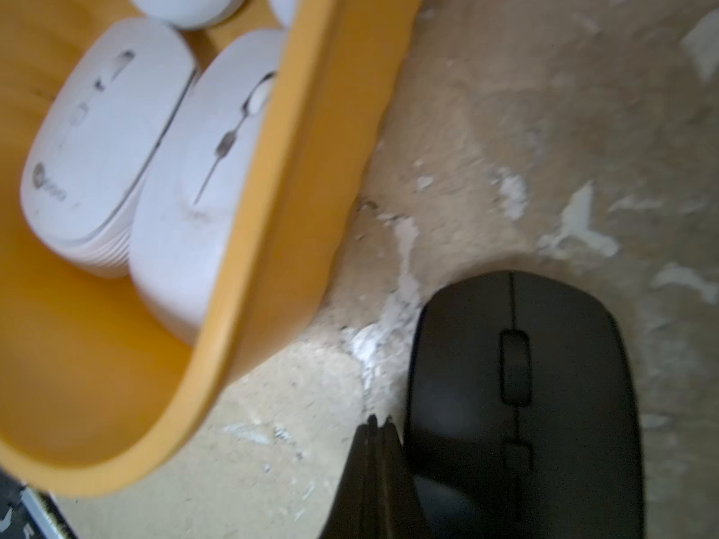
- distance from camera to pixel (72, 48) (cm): 14
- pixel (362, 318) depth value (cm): 11
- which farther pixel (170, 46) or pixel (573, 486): pixel (170, 46)
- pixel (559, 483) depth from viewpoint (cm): 7
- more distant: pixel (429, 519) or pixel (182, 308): pixel (182, 308)
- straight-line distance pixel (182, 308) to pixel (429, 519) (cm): 9
